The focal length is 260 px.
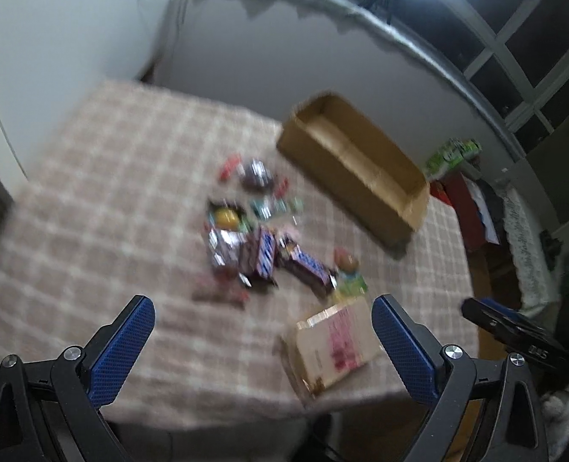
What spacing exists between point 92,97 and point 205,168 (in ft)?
0.768

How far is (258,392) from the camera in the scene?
9.15 inches

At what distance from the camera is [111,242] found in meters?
0.232

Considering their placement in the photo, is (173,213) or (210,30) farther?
(210,30)

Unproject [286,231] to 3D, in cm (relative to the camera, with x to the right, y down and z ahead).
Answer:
(0.2, 0.0, 33.6)

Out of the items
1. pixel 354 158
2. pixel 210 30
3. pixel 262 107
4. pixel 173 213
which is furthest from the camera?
pixel 262 107

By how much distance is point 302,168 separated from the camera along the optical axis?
39.6 cm

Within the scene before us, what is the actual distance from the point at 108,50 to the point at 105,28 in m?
0.055

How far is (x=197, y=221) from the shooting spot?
0.288 meters

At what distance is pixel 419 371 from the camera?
71 mm

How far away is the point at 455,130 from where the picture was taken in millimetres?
840

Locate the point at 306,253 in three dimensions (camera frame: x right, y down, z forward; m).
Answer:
(0.026, 0.027, 0.314)

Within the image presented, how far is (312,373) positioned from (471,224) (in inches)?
36.15

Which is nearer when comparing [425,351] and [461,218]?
[425,351]

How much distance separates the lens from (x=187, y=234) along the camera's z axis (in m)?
0.276

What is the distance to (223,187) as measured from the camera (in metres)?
0.324

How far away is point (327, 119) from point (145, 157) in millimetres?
347

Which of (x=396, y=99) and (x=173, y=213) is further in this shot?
(x=396, y=99)

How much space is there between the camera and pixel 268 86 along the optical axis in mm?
758

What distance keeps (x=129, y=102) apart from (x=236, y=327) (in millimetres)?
355

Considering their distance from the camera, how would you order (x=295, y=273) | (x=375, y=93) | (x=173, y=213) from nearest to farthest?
1. (x=173, y=213)
2. (x=295, y=273)
3. (x=375, y=93)

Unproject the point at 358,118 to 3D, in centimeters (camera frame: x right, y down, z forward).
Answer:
(14.3, -21.1, 45.1)

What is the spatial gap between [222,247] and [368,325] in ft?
0.619
